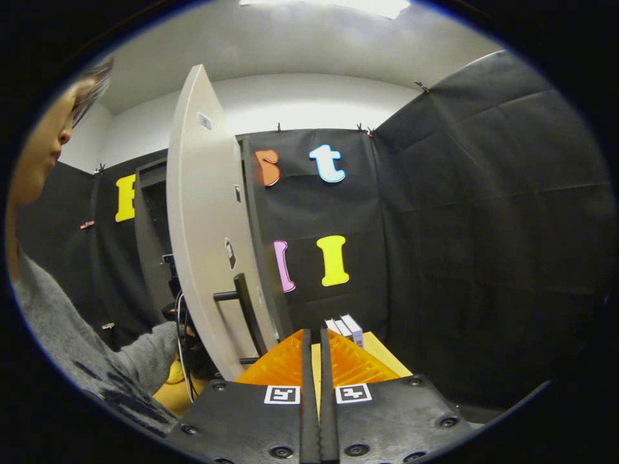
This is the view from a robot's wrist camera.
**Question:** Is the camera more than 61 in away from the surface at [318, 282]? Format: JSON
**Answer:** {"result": false}

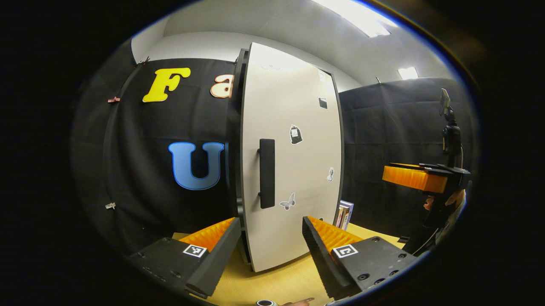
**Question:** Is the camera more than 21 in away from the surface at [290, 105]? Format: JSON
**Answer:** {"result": false}

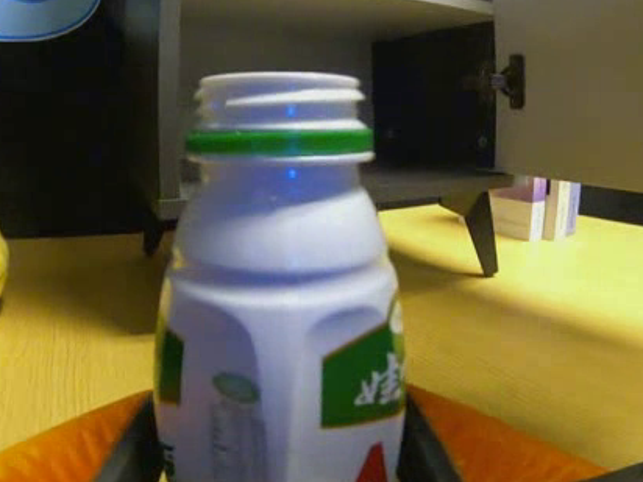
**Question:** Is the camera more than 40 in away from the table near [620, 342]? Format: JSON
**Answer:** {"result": false}

